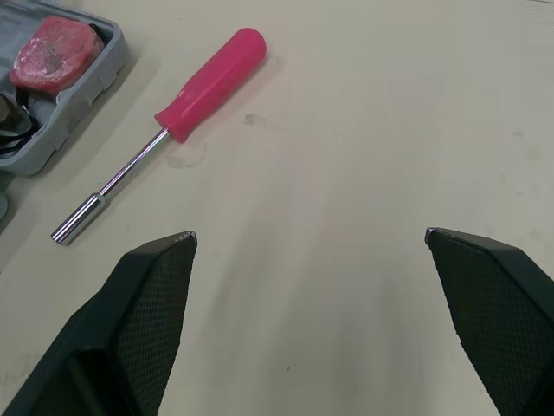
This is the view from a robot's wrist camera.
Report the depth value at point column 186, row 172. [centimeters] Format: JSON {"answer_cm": 20.6}
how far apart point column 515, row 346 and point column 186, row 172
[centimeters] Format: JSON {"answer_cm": 18.1}
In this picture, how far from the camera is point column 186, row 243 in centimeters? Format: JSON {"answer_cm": 9.5}
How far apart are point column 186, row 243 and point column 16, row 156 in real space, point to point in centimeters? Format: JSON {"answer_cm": 17.2}
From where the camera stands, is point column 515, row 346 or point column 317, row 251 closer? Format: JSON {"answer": "point column 515, row 346"}
